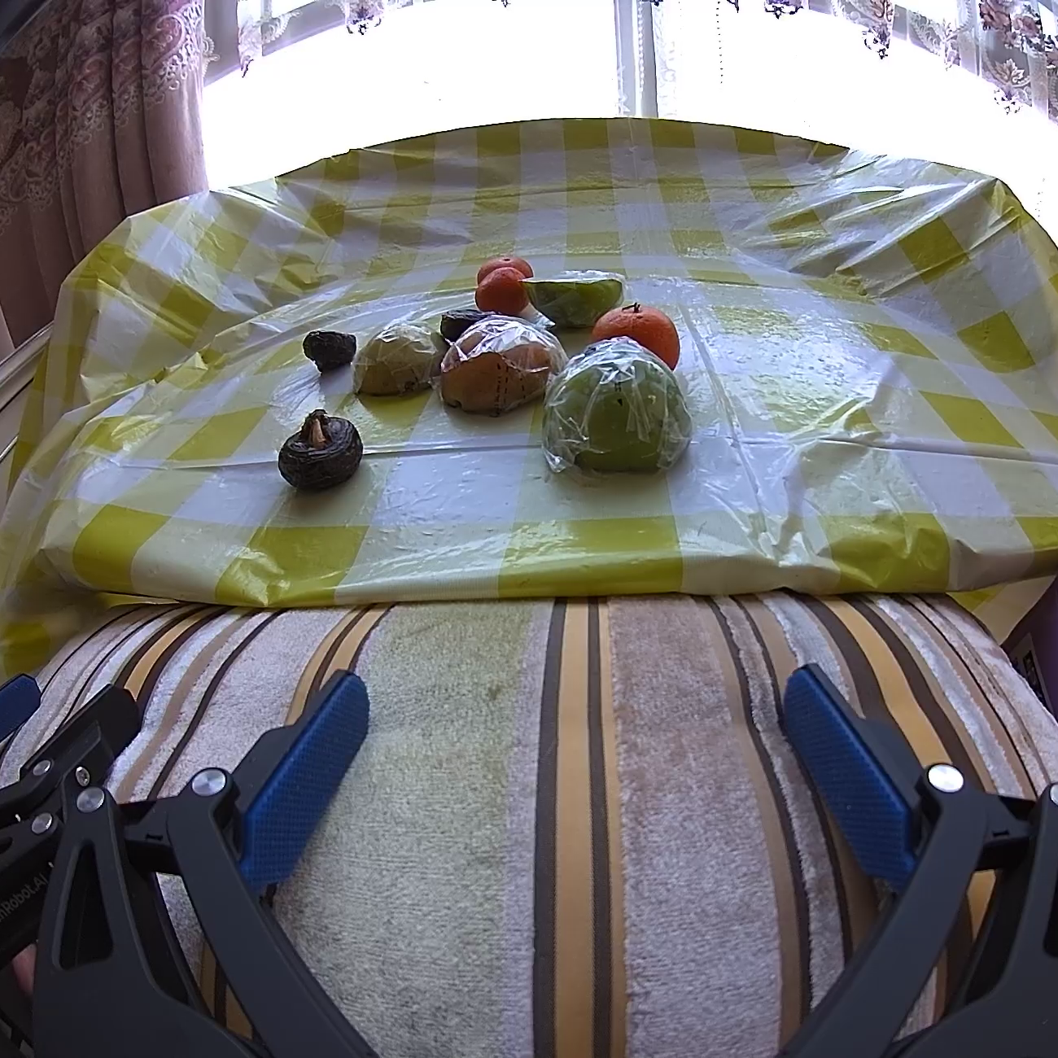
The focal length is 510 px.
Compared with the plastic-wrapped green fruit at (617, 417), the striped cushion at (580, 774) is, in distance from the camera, closer.
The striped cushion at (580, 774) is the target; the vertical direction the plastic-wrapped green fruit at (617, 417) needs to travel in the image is down.
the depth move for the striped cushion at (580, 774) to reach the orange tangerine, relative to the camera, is farther
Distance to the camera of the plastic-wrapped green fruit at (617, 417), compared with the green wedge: closer.
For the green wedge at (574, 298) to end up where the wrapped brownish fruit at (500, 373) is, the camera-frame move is 33 mm to the left, 66 mm down and 53 mm back.
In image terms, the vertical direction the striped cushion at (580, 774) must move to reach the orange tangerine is up.
